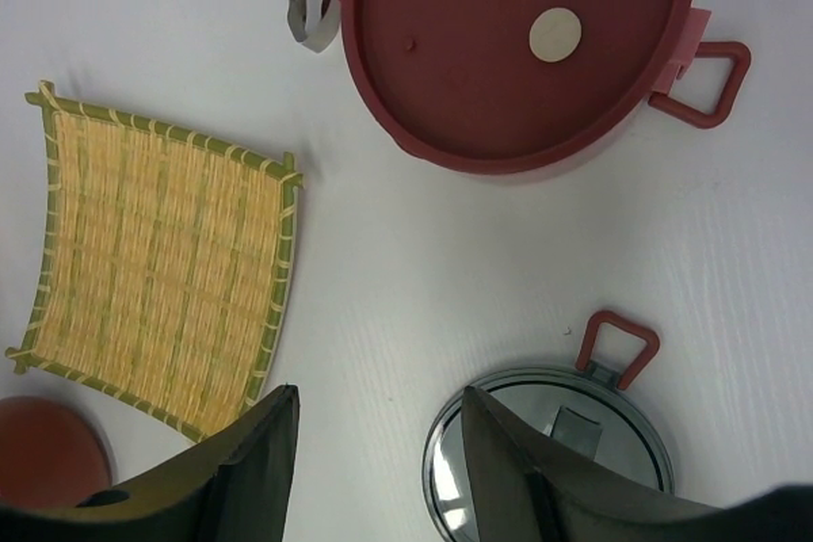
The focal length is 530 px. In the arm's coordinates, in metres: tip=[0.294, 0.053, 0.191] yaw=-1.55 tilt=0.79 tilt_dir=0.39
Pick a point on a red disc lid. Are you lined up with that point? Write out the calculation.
Red disc lid: pixel (450, 76)
Going straight down, the gripper lands at: (486, 320)
Offset right in the image ~ -0.007 m
Offset up in the image ~ 0.119 m
Image right, in the arm's axes = (cos(yaw), sin(yaw)) = (cos(-1.55), sin(-1.55)) = (0.021, -1.000)
Image up, in the arm's axes = (-sin(yaw), cos(yaw)) = (1.000, 0.021)
Move = offset right * image right + offset up * image up = -0.007 * (0.021, -1.000) + 0.119 * (1.000, 0.021) = (0.119, 0.009) m
Goal = tip + move = (0.294, 0.053) + (0.119, 0.009) = (0.413, 0.062) m
Length of the move = sqrt(0.119**2 + 0.009**2) = 0.119 m
Lined up (within 0.02 m)? 0.119 >= 0.02, so no
